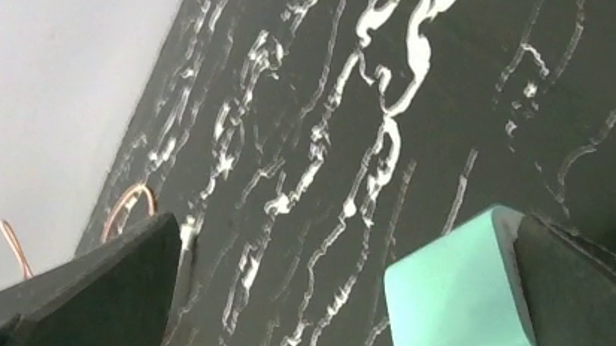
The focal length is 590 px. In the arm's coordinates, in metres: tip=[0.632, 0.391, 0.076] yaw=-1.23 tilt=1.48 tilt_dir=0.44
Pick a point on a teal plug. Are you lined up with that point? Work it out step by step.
Teal plug: pixel (461, 307)
Going straight down, the gripper lands at: (425, 253)
Gap right in the picture: about 0.010 m
Gap up in the picture: about -0.017 m
Picture right, in the arm's axes = (cos(yaw), sin(yaw)) = (cos(-1.23), sin(-1.23)) = (0.334, -0.942)
Picture up, in the arm's axes = (-sin(yaw), cos(yaw)) = (0.942, 0.334)
Move = gap right * picture right + gap up * picture up = 0.010 * (0.334, -0.942) + (-0.017) * (0.942, 0.334) = (-0.013, -0.015) m
Target = tip + move = (0.632, 0.391) + (-0.013, -0.015) = (0.619, 0.376) m
Distance to move = sqrt((-0.013)^2 + (-0.015)^2) = 0.01985 m
Lined up (within 0.02 m)? 0.01985 < 0.02, so yes
